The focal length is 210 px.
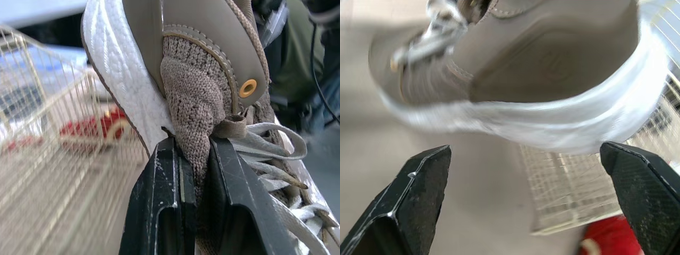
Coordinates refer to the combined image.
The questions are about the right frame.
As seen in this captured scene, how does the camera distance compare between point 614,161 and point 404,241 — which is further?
point 614,161

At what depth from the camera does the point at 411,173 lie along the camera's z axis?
2.68 inches

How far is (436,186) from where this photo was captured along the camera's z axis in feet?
0.272

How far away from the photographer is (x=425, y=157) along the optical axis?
0.078 m

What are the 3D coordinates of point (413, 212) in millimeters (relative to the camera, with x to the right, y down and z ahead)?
(-30, 26, 64)

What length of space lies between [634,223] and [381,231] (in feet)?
0.278

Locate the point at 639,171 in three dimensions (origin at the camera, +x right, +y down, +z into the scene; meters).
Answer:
(0.047, 0.015, 0.074)

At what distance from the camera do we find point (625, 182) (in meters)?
0.083

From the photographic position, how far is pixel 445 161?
0.313ft

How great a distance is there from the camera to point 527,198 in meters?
0.289

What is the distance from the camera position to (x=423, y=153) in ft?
0.271

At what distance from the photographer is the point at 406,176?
6.7 centimetres

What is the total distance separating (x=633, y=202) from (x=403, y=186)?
0.082m

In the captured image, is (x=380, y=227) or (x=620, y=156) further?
(x=620, y=156)

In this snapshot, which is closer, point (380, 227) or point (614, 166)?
point (380, 227)

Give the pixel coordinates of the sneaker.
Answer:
(552, 70)

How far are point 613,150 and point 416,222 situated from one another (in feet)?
0.275
